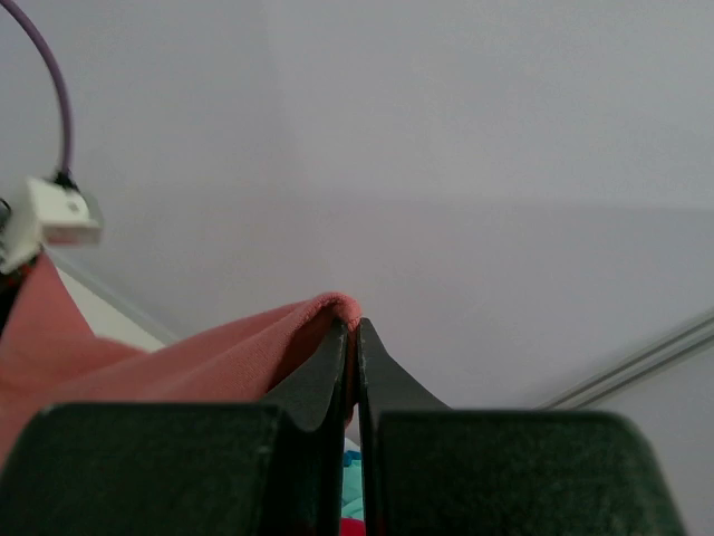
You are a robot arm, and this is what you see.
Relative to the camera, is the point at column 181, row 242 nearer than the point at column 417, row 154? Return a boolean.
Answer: false
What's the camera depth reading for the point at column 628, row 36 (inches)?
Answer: approx. 18.7 inches
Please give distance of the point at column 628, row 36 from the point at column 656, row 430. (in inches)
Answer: approx. 22.9 inches
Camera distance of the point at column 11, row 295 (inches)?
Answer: approx. 13.5 inches
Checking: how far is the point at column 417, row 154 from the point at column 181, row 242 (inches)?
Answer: approx. 15.4 inches
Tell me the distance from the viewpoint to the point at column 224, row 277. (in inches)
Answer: approx. 28.0 inches
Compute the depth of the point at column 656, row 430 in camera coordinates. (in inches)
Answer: approx. 27.0 inches
